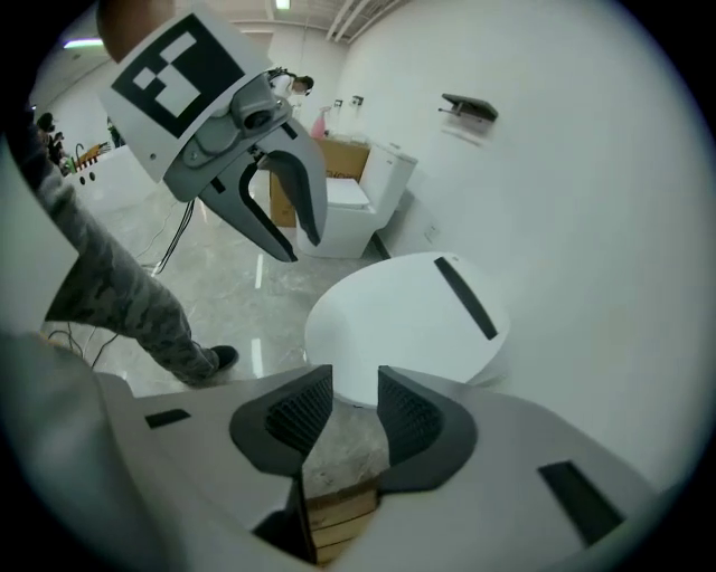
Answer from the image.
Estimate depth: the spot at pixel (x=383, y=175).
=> 79.4 cm
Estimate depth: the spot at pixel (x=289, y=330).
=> 77.7 cm
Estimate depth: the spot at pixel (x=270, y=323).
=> 76.4 cm
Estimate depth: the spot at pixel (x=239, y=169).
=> 9.6 cm
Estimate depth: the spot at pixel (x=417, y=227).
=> 94.5 cm
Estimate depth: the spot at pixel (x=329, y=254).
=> 112.2 cm
